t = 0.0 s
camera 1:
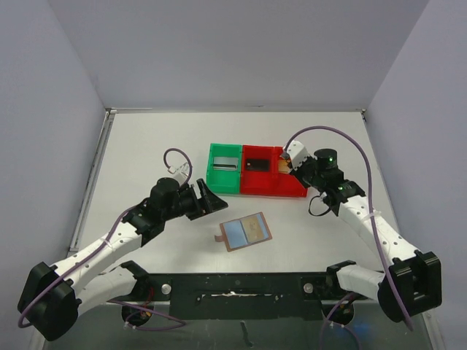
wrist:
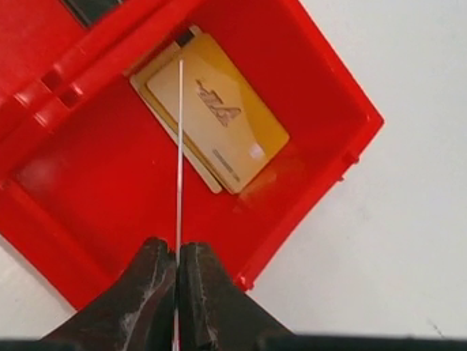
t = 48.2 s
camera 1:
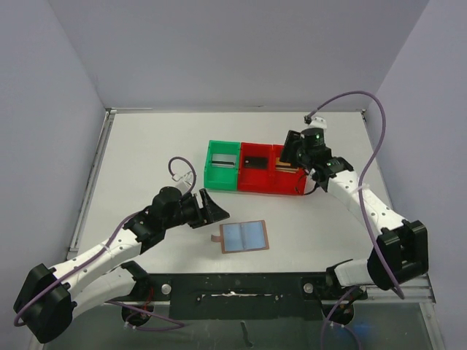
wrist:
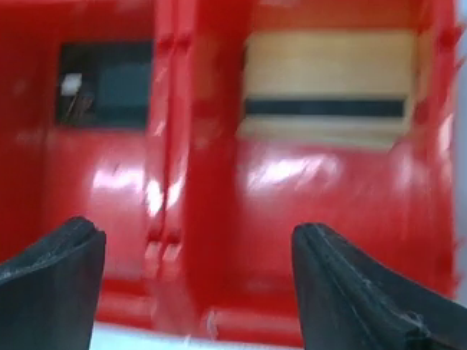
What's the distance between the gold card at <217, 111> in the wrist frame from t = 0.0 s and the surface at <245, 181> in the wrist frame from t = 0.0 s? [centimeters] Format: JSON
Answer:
{"estimate_cm": 4.4}
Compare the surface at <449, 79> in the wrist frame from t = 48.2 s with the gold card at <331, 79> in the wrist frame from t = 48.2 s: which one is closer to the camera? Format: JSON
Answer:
{"estimate": "surface at <449, 79> in the wrist frame from t = 48.2 s"}
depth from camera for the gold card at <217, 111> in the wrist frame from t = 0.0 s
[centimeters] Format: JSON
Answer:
{"estimate_cm": 31.4}
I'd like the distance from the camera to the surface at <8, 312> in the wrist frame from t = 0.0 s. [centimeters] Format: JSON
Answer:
{"estimate_cm": 26.4}
